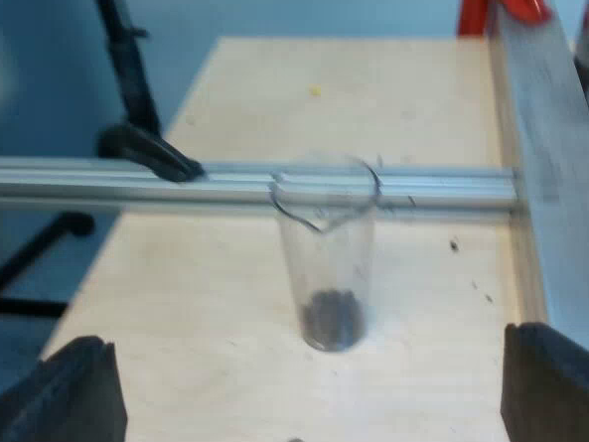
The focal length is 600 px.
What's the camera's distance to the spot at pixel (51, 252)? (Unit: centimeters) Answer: 152.4 centimeters
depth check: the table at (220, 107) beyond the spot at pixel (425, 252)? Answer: yes
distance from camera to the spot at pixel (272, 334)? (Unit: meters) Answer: 0.363 meters
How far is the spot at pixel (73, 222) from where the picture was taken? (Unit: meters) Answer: 1.584 meters
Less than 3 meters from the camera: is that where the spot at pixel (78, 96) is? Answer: yes
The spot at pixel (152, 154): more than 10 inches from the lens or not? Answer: yes
